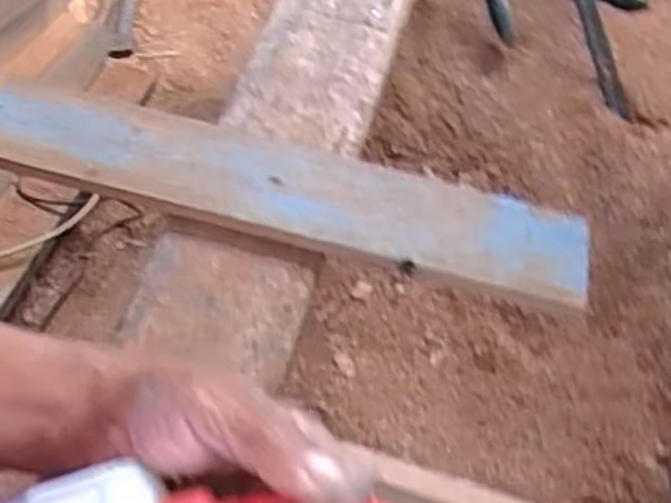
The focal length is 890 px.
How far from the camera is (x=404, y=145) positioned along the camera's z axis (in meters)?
1.381

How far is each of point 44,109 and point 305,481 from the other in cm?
80.6

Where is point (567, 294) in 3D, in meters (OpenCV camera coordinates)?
(0.248, 0.043, 0.991)

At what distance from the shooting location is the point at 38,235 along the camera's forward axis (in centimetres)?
160.9

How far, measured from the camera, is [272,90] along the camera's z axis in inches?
44.09

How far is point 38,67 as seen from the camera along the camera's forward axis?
5.414ft

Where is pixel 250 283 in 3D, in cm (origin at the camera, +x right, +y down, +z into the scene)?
(-9.4, 3.2, 95.6)

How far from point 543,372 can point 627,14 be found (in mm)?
692

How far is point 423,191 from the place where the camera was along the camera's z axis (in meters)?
1.035

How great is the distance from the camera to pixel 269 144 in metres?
1.061

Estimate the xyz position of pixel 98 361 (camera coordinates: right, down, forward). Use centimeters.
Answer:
(-10.8, 4.9, 40.1)

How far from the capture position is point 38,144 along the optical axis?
98.0cm

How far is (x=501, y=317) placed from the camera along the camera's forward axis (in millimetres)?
1231

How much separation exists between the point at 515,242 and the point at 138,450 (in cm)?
70.7

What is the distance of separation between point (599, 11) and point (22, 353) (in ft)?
4.461

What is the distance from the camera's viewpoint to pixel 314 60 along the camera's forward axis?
3.884 ft
